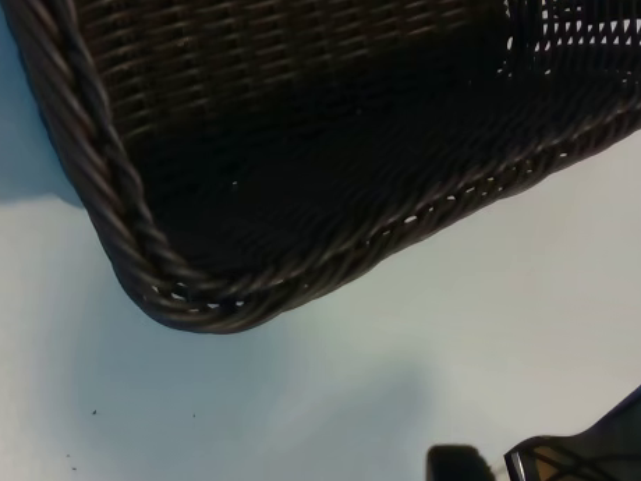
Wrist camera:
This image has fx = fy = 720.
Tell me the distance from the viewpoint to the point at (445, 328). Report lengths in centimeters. 37.7
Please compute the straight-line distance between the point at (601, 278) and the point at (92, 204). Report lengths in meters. 0.364
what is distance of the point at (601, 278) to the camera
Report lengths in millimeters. 460
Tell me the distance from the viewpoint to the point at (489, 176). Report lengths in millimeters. 255
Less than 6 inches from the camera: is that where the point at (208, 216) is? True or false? false
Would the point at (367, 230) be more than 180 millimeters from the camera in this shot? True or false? true
